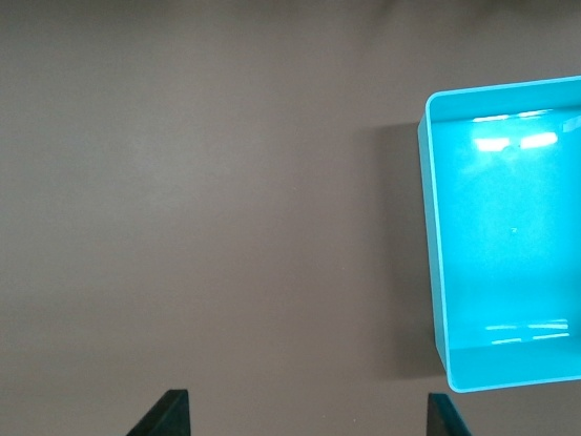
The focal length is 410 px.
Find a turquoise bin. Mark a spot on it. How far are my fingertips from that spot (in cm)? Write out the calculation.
Where the fingertips would meet: at (311, 401), depth ≈ 16.4 cm
Turquoise bin: at (544, 170), depth ≈ 51.2 cm
Forward = object depth - fingertip depth = 51.2 - 16.4 = 34.8 cm
Right of the fingertips ≈ 27.2 cm
Down from the fingertips ≈ -16.5 cm
Straight-line distance = √(forward² + right² + down²) = √(34.8² + 27.2² + (-16.5)²) = 47.2 cm
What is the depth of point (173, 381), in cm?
55.2
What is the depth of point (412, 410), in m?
0.553
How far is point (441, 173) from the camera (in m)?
0.515
